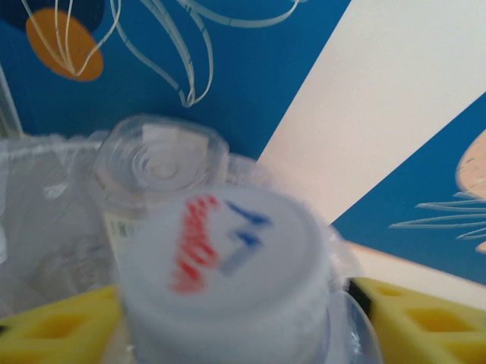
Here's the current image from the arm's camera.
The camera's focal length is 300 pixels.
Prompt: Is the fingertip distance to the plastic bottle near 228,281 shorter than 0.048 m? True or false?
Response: true

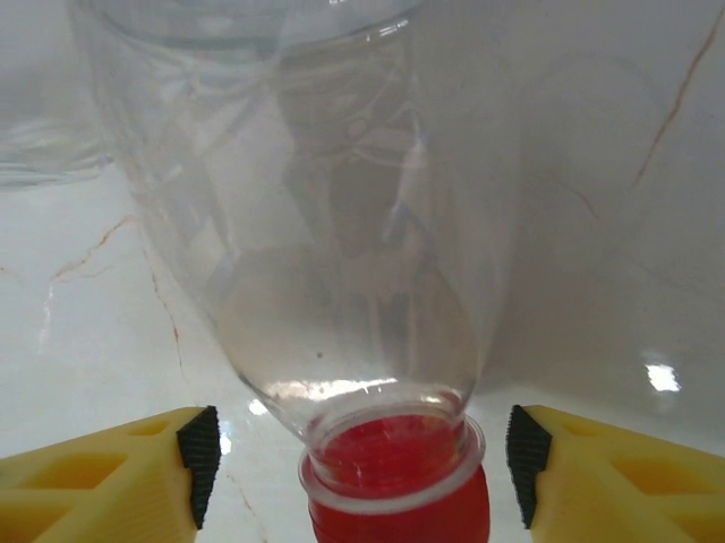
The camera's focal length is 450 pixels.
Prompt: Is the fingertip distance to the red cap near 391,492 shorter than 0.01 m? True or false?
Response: false

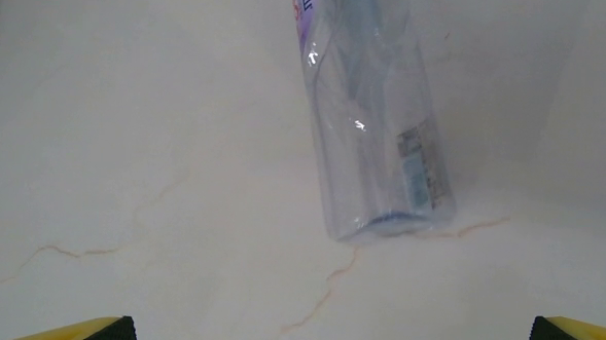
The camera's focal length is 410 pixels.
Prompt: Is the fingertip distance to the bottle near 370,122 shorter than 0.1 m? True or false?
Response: false

